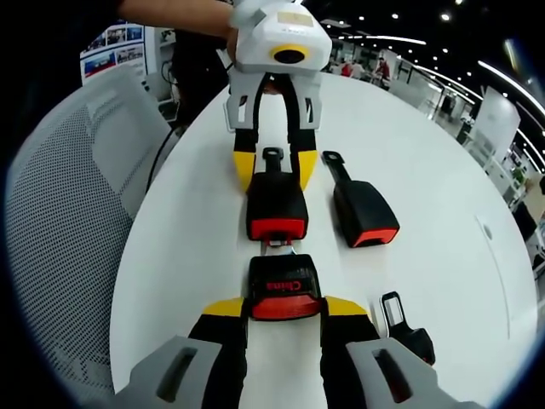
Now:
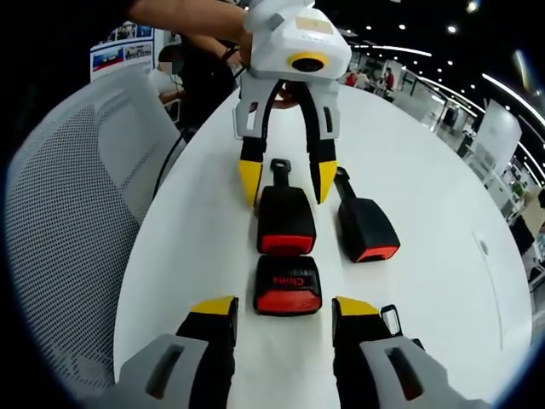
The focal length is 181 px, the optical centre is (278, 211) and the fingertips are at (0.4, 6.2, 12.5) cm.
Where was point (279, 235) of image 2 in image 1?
[269, 219]
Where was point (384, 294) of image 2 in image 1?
[384, 280]
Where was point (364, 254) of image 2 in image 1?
[362, 238]
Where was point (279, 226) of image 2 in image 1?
[272, 210]
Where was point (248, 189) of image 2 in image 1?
[243, 178]
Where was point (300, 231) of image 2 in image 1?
[291, 214]
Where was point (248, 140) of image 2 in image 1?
[240, 132]
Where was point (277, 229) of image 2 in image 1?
[269, 214]
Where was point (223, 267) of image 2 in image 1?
[216, 257]
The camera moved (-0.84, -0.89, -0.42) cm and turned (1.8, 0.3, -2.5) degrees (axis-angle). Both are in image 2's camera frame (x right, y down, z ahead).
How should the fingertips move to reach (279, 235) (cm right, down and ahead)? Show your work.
Match in image 1: (269, 219)
Lens distortion: small
With the camera's turn undone = (269, 219) rotated by (-1.8, -0.3, 2.5) degrees = (268, 224)
Parallax in x = 268 - 279 = -11 px
Pixels from centre = 268 - 278 = -10 px
Depth = (focal length * move right - pixels from centre * move ahead) / parallax = (181 * (-0.84) - (-10) * (-0.42)) / (-11) = (-152.04 - 4.2) / (-11) = -156.24 / (-11) = 14.2 cm
Right of the camera = (x - centre x) * depth / focal length = (279 - 278) * 14.2 / 181 = 0.1 cm
Down from the camera = (y - centre y) * depth / focal length = (235 - 211) * 14.2 / 181 = 1.9 cm
Offset = (right, down, depth) - fingertips = (0.1, 1.9, 14.2) - (0.4, 6.2, 12.5) = (-0.3, -4.3, 1.7) cm
Between the fingers? no
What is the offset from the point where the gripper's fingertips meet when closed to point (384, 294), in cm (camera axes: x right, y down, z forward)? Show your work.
Match in image 1: (384, 280)
Lens distortion: too large to triangulate
Depth by eye ≈ 14.9 cm
Right of the camera ≈ 10.8 cm
Down from the camera ≈ 8.5 cm
Offset = (right, down, depth) - fingertips = (10.8, 8.5, 14.9) - (0.4, 6.2, 12.5) = (10.4, 2.3, 2.4) cm
Between the fingers? no
